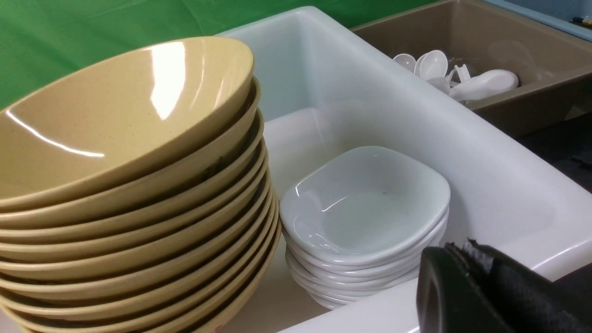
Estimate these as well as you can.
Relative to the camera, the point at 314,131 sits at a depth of 63.0 centimetres.
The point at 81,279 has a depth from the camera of 23.9 centimetres.
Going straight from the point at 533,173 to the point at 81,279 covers 26.7 centimetres.
